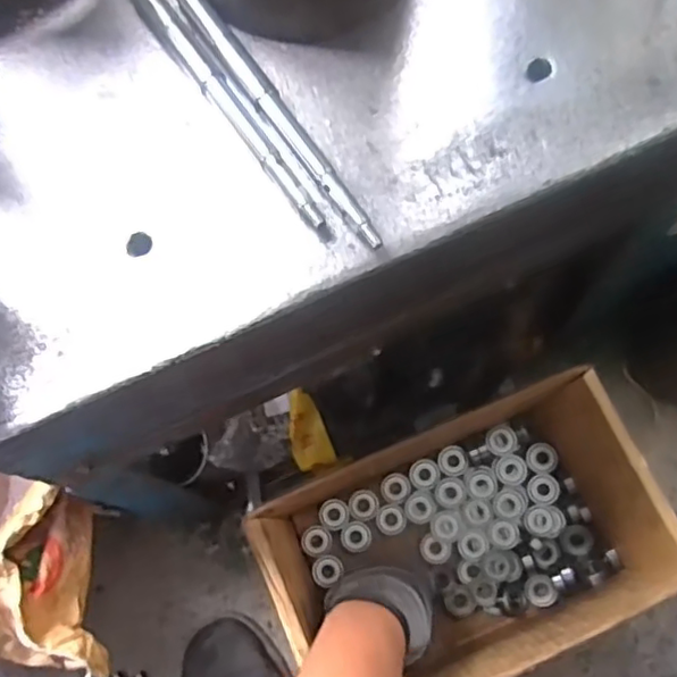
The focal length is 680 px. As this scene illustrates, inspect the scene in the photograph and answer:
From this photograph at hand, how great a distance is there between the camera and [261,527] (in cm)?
52.6

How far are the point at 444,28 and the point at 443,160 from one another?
0.081 meters

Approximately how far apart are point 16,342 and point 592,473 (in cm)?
49.3

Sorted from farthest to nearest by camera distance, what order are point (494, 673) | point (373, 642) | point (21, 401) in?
point (494, 673), point (373, 642), point (21, 401)

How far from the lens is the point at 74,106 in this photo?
37.3 centimetres

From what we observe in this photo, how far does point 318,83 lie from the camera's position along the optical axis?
1.193ft

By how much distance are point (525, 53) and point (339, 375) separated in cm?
36.3

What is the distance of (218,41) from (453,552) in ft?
1.697

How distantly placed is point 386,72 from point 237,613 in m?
0.545

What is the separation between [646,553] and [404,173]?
15.93 inches

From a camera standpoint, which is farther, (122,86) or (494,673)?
(494,673)

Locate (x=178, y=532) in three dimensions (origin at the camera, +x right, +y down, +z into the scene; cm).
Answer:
(-17.2, 21.0, 72.9)

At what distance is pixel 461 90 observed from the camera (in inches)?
14.23

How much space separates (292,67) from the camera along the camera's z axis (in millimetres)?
366

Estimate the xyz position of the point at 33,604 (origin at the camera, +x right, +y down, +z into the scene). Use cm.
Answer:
(-22.2, 19.5, 49.2)

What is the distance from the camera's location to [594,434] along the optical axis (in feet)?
1.844

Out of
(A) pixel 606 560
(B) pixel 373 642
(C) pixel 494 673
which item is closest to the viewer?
(B) pixel 373 642

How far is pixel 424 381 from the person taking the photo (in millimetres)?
715

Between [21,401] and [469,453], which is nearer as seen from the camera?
[21,401]

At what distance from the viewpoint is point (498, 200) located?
341mm

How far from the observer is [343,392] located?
2.188ft

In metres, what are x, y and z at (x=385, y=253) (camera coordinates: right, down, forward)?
(0.023, -0.041, 0.334)

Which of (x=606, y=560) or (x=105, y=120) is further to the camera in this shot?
(x=606, y=560)
